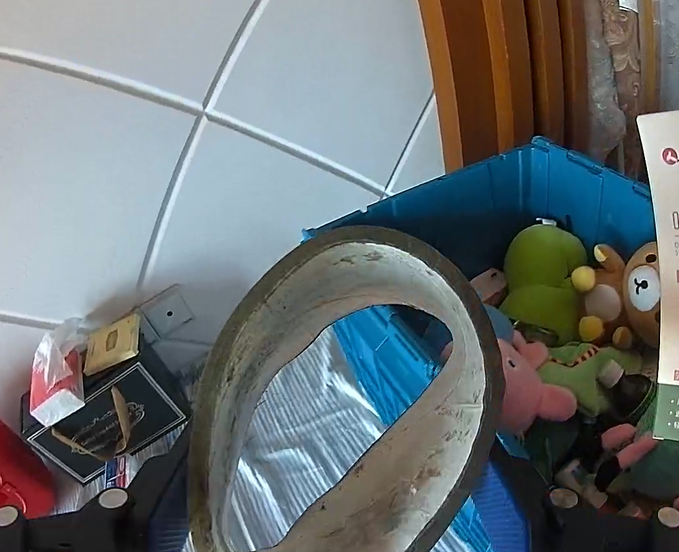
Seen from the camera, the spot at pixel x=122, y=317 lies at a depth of 64.7 cm.
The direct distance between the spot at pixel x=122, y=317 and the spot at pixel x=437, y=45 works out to 76.2 cm.
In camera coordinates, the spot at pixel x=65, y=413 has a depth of 47.2 cm.
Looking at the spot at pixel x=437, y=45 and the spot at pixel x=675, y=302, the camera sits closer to the spot at pixel x=675, y=302.
